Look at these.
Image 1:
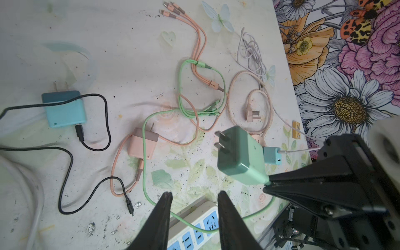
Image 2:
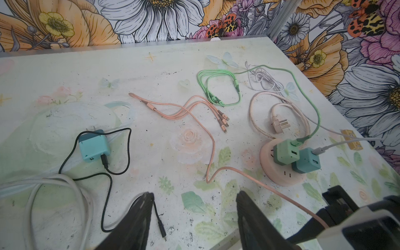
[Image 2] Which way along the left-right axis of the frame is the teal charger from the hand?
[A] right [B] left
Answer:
B
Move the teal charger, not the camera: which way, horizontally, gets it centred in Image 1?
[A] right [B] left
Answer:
A
